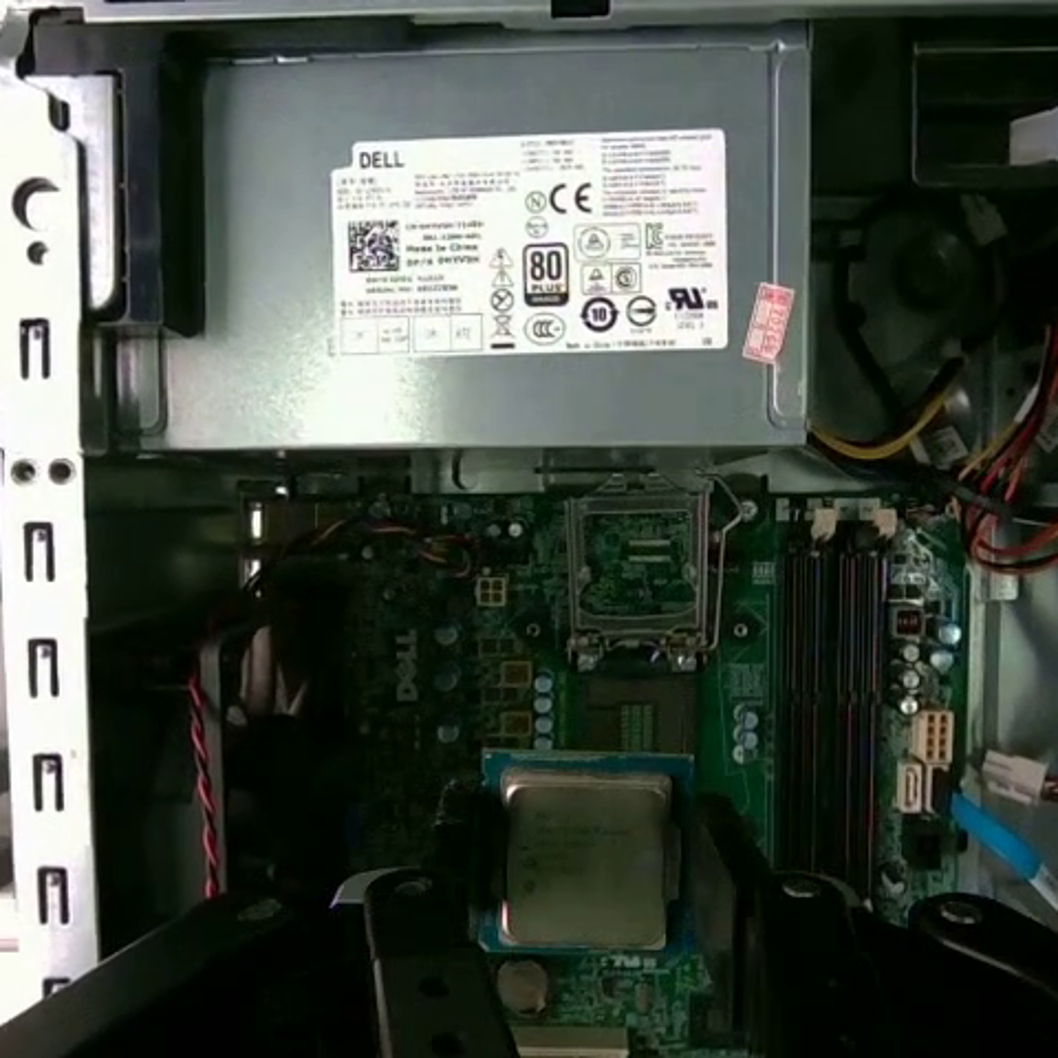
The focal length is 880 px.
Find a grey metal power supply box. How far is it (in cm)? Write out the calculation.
Pixel: (494, 241)
Edge pixels: (207, 239), (806, 236)
Apparent size = sqrt((806 - 207)**2 + (239 - 236)**2) = 599 px
Physical size ~ 11.9 cm
Depth = focal length * physical size / apparent size = 880 * 11.9 / 599 = 17.5 cm
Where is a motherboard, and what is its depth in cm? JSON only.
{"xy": [616, 651], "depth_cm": 31.6}
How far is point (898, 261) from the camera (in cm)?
31.6
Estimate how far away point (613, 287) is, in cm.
17.2
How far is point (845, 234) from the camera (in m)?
0.32
